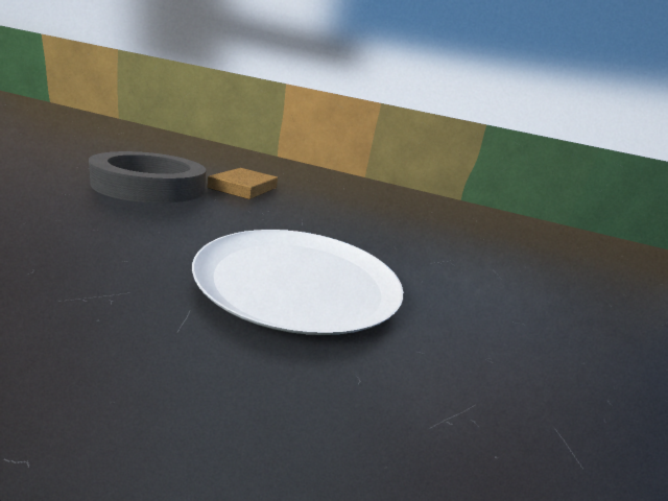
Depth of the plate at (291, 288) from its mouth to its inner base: 0.8 cm
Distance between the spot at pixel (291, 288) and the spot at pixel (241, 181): 21.9 cm
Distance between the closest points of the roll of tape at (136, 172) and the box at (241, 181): 0.4 cm
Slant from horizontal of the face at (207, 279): 24 degrees
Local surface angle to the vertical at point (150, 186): 0 degrees
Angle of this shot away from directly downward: 67 degrees
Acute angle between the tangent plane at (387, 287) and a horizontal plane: 26 degrees
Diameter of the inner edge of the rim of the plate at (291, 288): 13.9 cm
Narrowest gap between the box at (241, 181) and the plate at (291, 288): 11.3 cm
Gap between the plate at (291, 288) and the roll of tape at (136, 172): 10.7 cm
